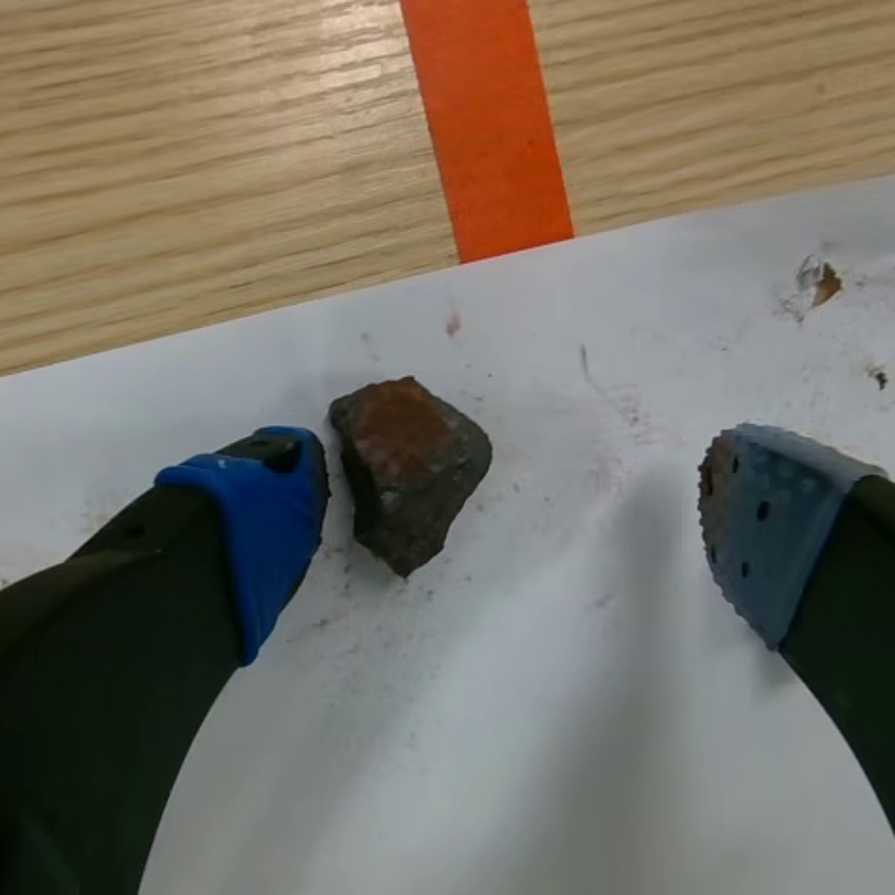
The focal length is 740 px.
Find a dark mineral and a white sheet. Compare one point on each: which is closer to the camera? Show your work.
Dark mineral: at (409, 471), depth ≈ 10.6 cm
White sheet: at (630, 707), depth ≈ 13.6 cm
Depths: 10.6 < 13.6
Closer: dark mineral
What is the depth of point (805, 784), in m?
0.147
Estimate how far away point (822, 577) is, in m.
0.097
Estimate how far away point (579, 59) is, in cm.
11.7
